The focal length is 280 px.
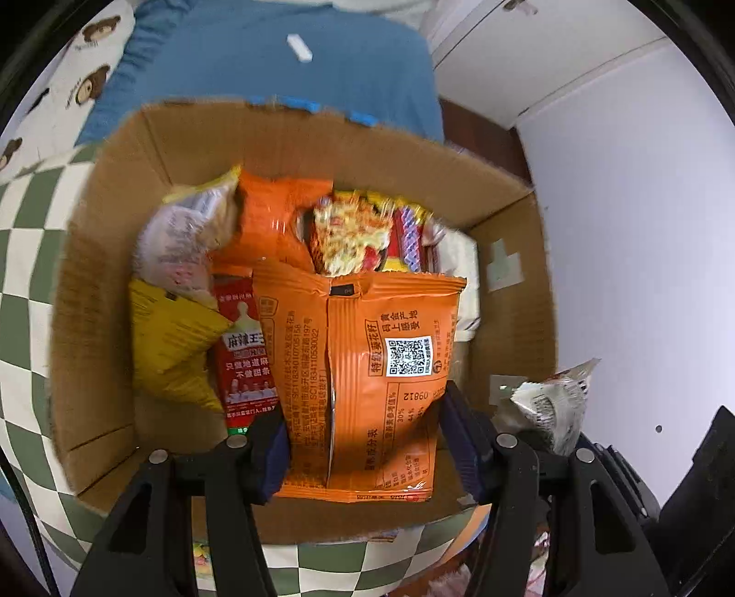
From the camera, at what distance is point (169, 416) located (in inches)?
6.78

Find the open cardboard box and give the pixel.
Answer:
(110, 285)

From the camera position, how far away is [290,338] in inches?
3.55

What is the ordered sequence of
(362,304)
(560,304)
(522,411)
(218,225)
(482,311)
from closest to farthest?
(362,304) → (522,411) → (218,225) → (482,311) → (560,304)

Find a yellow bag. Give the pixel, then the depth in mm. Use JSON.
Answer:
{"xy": [170, 340], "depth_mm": 146}

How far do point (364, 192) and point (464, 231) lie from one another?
0.418 feet

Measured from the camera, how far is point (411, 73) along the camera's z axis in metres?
0.75

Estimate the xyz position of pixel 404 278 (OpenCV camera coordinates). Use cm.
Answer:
(1.2, -1.0, 9.5)

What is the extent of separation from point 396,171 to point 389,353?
0.554 feet

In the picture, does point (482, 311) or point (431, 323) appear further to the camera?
point (482, 311)

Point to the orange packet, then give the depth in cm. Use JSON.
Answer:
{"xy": [368, 381], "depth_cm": 9.2}

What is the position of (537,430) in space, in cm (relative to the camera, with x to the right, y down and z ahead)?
(10.0, 7.3, 13.5)

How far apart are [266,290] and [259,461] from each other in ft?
0.18

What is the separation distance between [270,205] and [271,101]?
3.02 inches

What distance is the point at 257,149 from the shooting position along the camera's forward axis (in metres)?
0.17

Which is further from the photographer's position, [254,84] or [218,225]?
[254,84]

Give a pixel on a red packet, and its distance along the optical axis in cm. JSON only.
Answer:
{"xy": [244, 349], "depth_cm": 19.5}

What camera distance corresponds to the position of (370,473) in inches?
3.77

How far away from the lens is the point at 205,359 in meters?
0.18

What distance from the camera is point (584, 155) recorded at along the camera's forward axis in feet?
3.60

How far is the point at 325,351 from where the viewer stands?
0.297 feet
